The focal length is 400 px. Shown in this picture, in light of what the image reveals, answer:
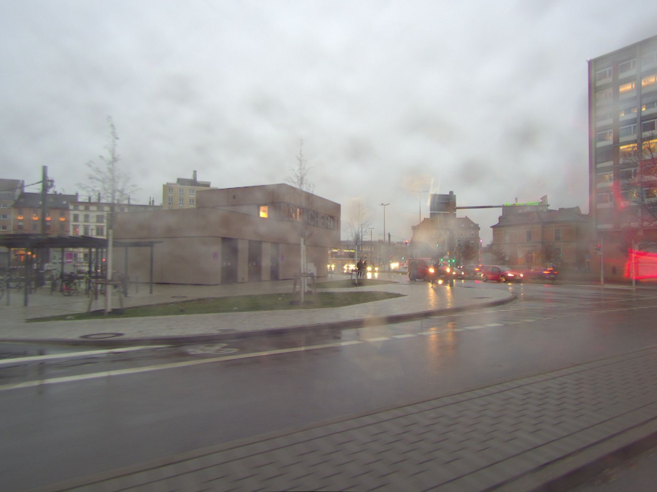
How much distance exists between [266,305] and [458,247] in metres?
71.0

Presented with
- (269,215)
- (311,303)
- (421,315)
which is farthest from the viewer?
(269,215)

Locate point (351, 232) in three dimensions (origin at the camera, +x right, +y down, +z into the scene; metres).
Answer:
(1.58, -0.87, 27.92)

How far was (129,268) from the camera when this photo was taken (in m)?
26.5

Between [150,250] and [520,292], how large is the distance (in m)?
53.5

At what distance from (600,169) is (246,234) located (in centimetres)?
7347

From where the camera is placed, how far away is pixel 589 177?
76.7m

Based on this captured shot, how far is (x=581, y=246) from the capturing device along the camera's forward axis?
57.2 metres

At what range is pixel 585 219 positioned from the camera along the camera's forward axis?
76649mm

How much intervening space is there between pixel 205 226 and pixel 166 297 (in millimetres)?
7807

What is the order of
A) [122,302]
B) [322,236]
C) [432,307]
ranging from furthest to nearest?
[322,236], [122,302], [432,307]

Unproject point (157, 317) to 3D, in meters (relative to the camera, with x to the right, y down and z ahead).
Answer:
(-4.31, 1.75, 10.03)

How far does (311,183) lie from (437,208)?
51.1 feet

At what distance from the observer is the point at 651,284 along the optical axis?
89.2 ft

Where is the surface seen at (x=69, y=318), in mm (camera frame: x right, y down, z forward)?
(-6707, 1807, 10203)

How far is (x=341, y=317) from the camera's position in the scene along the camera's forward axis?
979 centimetres

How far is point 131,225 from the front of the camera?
2652cm

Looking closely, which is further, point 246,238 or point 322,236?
point 322,236

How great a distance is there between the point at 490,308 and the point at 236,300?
9.54 m

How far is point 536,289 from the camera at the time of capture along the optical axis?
60341 millimetres

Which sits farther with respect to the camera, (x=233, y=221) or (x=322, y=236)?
(x=322, y=236)

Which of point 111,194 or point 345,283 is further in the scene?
point 345,283

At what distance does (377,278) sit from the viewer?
102 feet
